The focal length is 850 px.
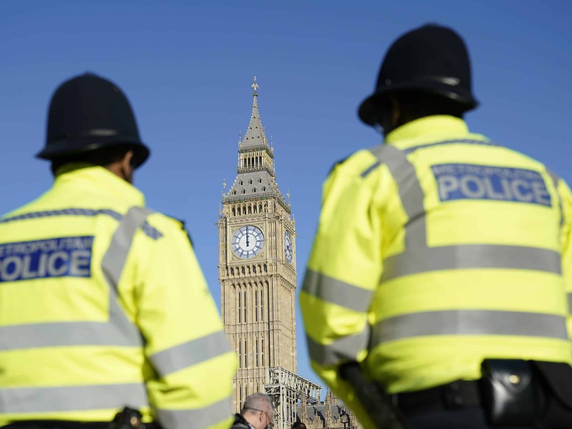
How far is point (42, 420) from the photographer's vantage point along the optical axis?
2.90m

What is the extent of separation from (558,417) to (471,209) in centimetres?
73

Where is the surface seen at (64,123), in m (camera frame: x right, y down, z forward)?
(-0.89, -0.37, 3.42)

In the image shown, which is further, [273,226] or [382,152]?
[273,226]

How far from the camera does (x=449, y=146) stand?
3074 mm

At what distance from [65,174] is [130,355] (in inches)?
33.2

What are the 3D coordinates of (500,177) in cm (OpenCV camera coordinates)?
(76, -13, 301)

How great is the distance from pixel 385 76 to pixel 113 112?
1102mm

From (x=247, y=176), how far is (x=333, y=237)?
6982 centimetres

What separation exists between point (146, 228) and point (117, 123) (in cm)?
56

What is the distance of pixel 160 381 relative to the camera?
9.83 feet

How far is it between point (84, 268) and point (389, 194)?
1107 millimetres

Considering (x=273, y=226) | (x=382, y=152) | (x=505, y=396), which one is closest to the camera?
(x=505, y=396)

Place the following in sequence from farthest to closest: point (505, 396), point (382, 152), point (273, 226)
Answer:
point (273, 226), point (382, 152), point (505, 396)

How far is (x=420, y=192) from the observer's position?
2946mm

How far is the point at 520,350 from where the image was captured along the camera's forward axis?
279 cm

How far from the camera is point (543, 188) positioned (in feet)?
10.1

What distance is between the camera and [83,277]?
299cm

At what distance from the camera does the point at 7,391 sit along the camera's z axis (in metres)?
2.97

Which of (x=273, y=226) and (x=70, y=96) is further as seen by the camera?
(x=273, y=226)

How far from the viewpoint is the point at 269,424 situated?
805 cm

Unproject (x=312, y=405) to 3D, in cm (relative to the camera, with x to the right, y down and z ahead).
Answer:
(246, 1746, 7782)

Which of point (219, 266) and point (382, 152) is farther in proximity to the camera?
point (219, 266)
